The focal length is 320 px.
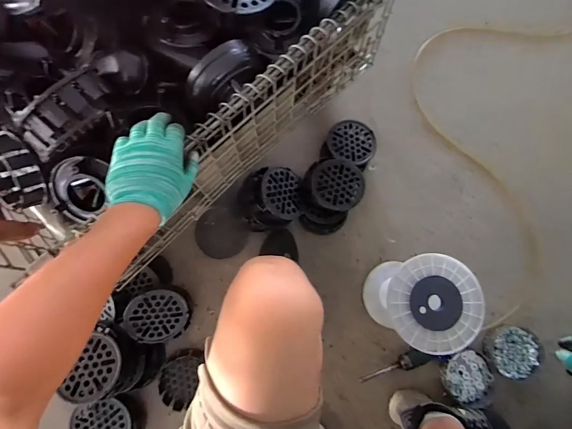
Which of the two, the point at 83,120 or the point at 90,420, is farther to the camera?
the point at 90,420

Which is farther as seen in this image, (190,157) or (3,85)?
(3,85)

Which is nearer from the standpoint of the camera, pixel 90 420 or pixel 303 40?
pixel 303 40

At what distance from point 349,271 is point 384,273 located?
9.1 cm

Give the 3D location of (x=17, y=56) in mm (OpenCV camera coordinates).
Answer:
(-497, -293, 592)

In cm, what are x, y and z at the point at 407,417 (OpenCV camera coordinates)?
(27.2, 45.5, 71.8)

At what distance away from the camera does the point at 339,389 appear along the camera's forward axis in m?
0.764

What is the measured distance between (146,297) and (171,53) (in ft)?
1.657

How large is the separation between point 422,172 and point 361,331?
1.526 ft

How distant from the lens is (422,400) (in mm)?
746

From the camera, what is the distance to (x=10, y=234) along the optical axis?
36.9 centimetres

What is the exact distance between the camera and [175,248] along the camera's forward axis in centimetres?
83.0

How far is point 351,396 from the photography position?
774mm

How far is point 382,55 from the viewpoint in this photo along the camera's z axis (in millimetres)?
1011

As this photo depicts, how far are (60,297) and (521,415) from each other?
102.3cm

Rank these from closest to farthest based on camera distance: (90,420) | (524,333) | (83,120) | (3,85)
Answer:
1. (83,120)
2. (3,85)
3. (90,420)
4. (524,333)

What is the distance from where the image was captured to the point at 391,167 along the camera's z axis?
2.936 feet

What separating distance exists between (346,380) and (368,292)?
0.219m

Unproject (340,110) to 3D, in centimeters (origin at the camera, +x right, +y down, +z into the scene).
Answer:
(16.0, -30.9, 94.8)

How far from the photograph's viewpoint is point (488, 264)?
84.2cm

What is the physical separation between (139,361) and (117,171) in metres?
0.514

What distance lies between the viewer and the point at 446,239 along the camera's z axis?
2.857 feet

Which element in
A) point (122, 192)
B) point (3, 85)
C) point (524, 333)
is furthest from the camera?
point (524, 333)
